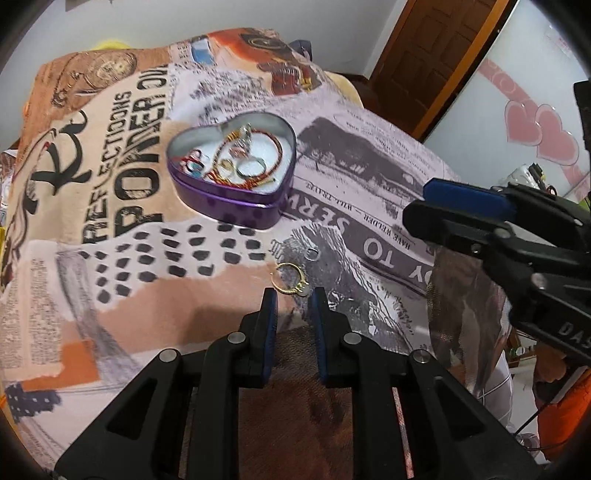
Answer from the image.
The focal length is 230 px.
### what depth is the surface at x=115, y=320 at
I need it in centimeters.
8.5 centimeters

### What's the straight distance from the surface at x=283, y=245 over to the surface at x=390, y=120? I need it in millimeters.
1837 millimeters

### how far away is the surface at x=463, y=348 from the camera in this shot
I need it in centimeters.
12.2 centimeters

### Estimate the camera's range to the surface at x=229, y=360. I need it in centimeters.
6.5 centimeters

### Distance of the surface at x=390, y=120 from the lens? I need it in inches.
60.1 inches

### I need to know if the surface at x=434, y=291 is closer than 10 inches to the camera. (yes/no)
yes

